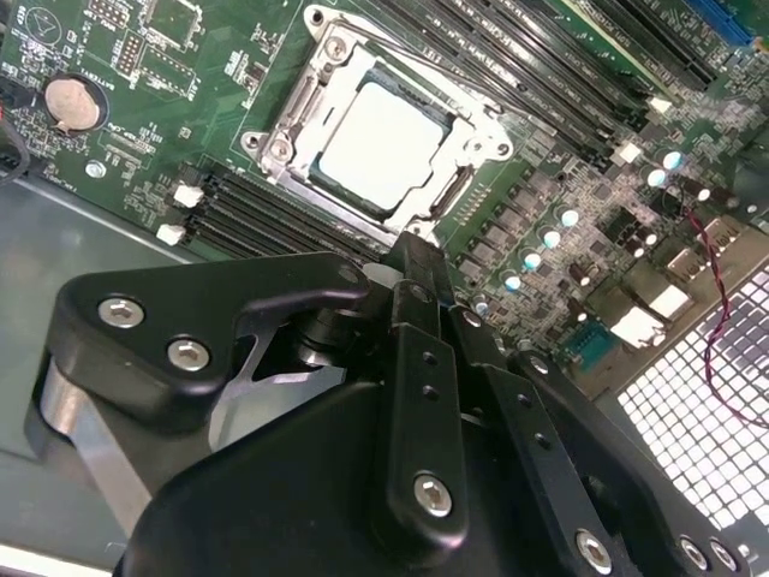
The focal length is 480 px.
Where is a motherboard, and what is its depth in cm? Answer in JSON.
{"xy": [554, 138], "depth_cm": 21.2}
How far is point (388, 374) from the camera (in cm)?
8.8
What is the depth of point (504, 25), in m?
0.186
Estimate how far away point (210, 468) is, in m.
0.061
